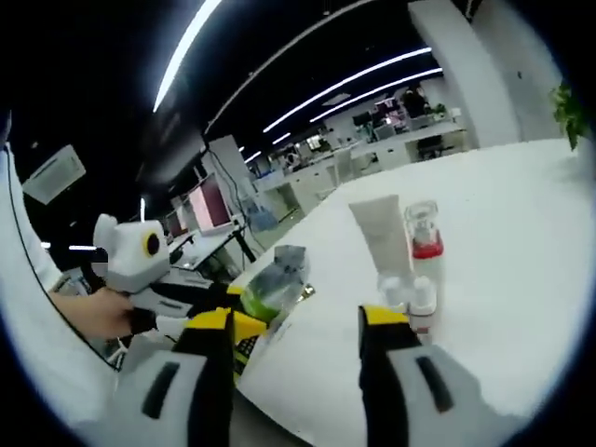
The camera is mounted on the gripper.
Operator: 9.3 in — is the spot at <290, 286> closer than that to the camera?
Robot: Yes
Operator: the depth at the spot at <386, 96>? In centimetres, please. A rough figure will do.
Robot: 399 cm
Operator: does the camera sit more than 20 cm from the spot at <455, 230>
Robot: Yes
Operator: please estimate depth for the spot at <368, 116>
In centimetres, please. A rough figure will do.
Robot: 425 cm
